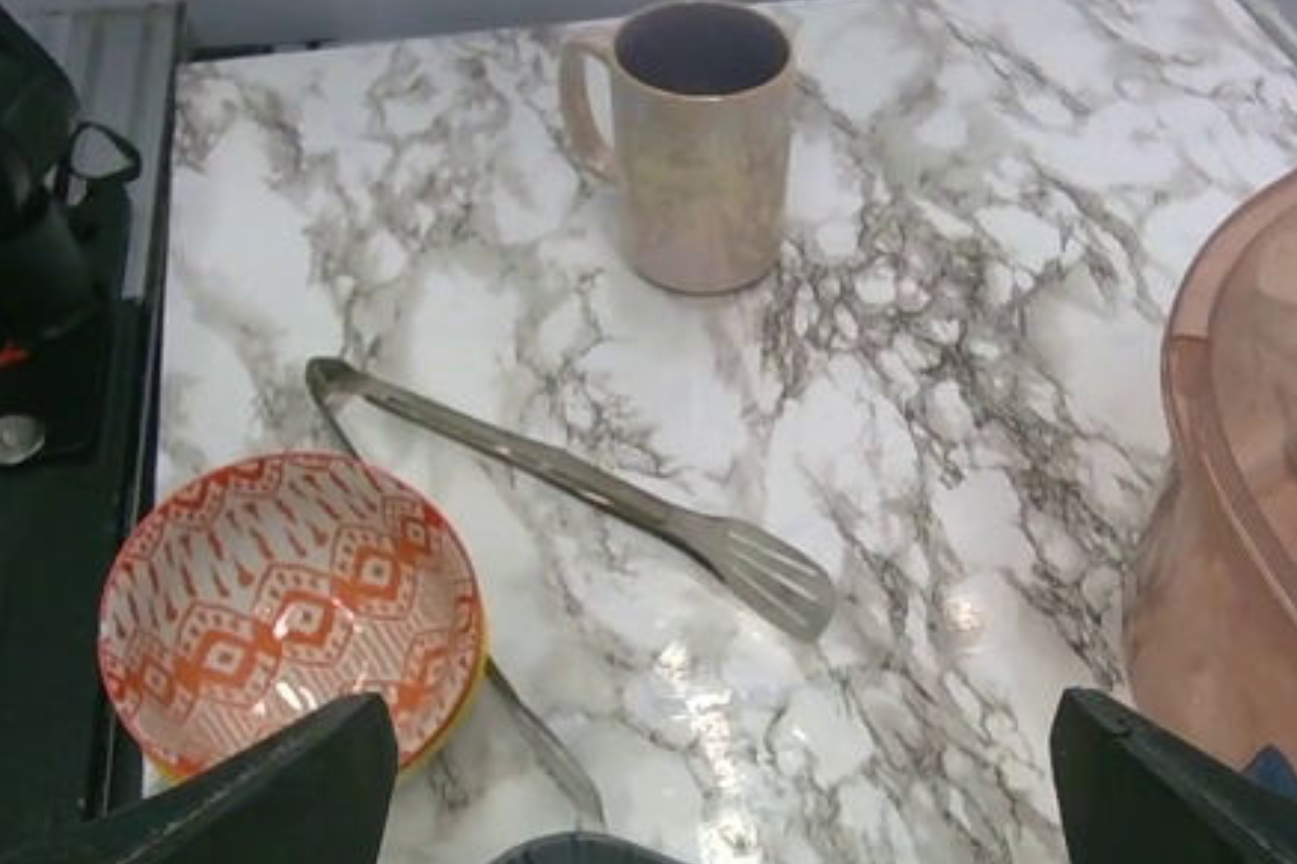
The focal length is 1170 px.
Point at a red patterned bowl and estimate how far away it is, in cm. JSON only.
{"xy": [298, 577], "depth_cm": 42.0}
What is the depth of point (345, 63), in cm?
71.8
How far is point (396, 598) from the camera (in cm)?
42.4
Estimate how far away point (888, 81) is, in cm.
73.0
